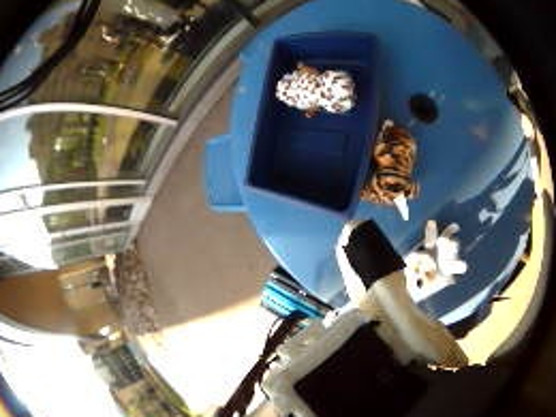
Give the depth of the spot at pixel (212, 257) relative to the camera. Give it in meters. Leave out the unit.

1.69

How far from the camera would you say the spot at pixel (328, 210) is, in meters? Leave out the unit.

0.29

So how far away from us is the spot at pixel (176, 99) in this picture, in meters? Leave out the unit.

1.30

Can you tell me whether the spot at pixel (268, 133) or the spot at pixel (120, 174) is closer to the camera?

spot at pixel (268, 133)

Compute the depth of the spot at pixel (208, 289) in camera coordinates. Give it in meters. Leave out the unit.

1.79

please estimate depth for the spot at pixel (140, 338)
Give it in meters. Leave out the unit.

3.29

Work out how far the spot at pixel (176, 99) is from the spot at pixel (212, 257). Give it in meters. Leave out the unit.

1.79

